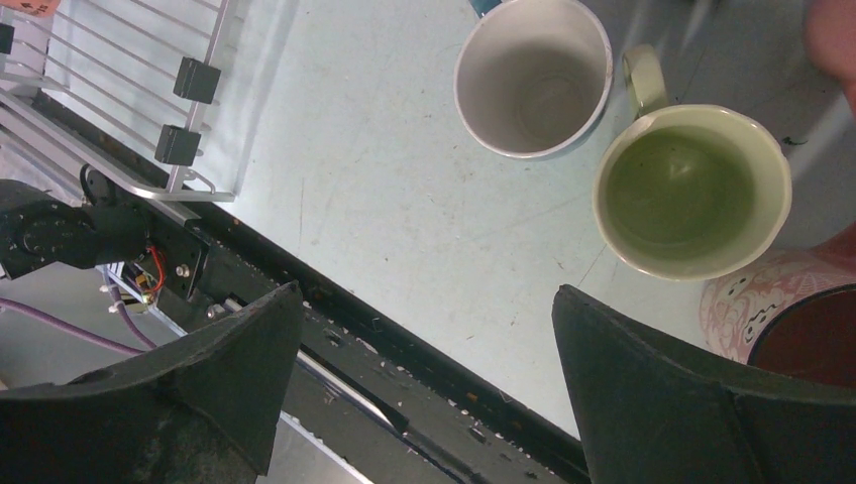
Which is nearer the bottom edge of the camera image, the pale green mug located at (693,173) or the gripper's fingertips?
The gripper's fingertips.
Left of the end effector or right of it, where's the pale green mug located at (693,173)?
Right.
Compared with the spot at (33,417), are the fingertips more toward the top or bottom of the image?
Top.
